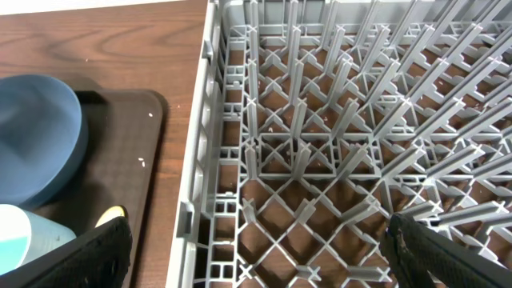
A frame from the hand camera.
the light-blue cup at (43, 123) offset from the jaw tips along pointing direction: 10.9 inches.
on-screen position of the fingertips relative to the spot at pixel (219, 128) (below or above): Below.
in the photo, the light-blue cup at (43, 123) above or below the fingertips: Above.
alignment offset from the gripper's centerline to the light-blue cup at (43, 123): 12.0 inches to the left and 2.3 inches down.
